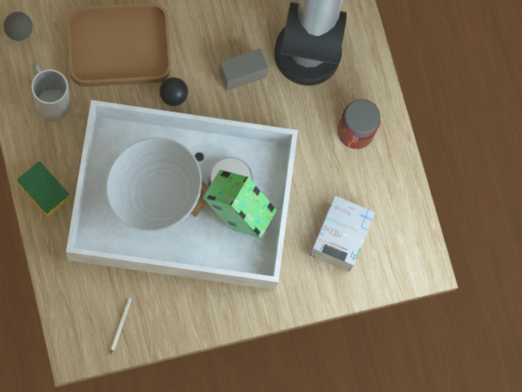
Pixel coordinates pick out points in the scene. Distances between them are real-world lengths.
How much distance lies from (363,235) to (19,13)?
797 mm

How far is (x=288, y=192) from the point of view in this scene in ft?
9.927

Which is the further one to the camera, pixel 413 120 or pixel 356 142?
pixel 413 120

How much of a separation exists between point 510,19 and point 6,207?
1.374 meters

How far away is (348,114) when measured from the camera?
119.71 inches

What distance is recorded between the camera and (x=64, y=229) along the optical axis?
3.052 meters

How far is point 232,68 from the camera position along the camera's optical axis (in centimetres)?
309.9

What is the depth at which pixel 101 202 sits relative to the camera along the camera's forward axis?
10.065 feet

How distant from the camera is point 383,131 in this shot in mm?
3149

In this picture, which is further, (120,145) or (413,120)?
(413,120)

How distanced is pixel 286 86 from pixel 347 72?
127 millimetres

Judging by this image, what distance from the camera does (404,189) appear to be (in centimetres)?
312.3

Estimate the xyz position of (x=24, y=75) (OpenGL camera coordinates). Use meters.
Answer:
(-0.465, 0.236, -3.123)

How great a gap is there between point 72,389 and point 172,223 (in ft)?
3.128

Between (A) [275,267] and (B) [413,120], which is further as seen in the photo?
(B) [413,120]

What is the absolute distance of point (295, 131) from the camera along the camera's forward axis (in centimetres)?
305.7

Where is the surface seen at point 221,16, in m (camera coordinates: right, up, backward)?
(-0.079, 0.358, -3.184)
